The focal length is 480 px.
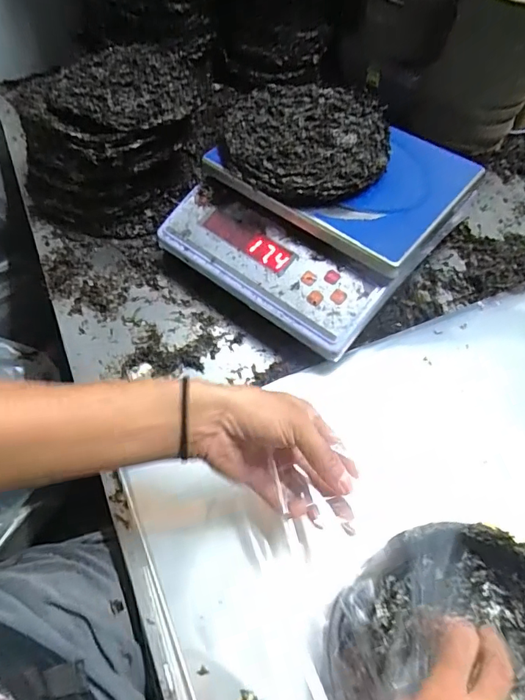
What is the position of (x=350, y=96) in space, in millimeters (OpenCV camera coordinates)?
(111, -322, 605)

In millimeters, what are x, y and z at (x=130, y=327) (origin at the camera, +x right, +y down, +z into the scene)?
(-159, -28, 572)

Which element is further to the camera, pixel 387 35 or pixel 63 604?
pixel 387 35

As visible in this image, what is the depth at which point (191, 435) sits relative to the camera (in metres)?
0.338

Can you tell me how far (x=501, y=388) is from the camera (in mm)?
519

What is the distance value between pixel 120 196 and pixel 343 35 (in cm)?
49.4

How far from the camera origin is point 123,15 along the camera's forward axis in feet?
2.318

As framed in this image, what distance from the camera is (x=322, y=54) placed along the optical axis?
0.821 meters

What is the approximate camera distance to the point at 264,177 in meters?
0.523

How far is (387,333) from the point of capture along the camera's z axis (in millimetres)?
552

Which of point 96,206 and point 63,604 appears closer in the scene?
point 63,604

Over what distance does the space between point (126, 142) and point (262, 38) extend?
1.374 feet

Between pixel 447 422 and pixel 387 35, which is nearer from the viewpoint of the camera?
pixel 447 422

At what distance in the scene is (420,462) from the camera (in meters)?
0.496

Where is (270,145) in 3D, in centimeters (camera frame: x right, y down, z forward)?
(1.0, -23.7, 55.1)

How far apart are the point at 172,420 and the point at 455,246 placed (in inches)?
19.52

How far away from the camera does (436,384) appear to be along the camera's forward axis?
523mm

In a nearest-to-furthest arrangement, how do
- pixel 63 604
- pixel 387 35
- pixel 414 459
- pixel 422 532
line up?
pixel 422 532 < pixel 63 604 < pixel 414 459 < pixel 387 35

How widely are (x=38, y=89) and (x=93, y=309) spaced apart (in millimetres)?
296

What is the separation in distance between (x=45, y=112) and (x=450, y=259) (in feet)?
1.805

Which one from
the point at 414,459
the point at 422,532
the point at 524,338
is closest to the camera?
the point at 422,532

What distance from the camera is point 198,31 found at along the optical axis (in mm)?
749

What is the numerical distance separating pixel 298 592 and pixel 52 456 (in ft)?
0.870
